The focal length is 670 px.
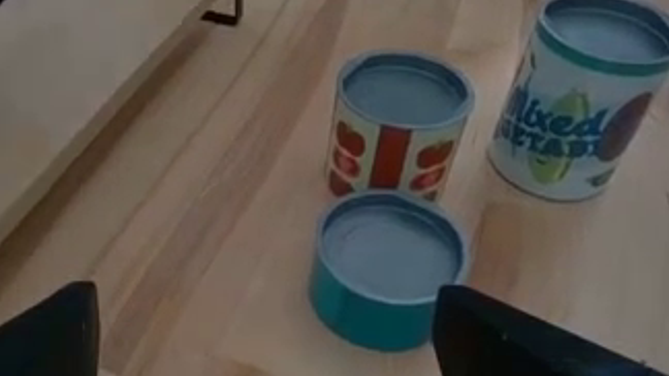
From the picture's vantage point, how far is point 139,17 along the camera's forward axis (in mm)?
393

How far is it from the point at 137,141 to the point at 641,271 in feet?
0.883

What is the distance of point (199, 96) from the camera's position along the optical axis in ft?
1.356

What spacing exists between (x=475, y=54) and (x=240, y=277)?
0.253 meters

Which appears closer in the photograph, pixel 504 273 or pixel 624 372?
pixel 624 372

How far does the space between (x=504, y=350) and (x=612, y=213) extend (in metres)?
0.312

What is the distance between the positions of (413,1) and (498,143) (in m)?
0.184

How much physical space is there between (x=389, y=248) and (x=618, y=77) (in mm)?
130

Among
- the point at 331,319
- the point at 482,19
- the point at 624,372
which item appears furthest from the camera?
the point at 482,19

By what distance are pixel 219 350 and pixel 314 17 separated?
29.1cm

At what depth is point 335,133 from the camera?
13.39 inches

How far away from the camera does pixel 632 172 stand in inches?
15.92

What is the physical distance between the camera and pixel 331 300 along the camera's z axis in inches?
11.40

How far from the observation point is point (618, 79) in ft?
1.079

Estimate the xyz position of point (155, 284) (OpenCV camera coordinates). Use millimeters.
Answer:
(-84, 45, 305)

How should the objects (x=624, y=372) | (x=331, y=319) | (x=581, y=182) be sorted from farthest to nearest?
(x=581, y=182), (x=331, y=319), (x=624, y=372)

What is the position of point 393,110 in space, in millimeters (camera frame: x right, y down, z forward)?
(27, -38, 339)

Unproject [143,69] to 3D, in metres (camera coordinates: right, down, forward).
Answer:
(-0.106, -0.066, 0.360)

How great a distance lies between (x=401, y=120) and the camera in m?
0.335

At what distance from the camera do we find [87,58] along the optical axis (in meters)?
0.354

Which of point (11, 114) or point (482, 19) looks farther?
point (482, 19)

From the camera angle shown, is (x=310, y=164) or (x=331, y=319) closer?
(x=331, y=319)

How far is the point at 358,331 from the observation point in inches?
11.38
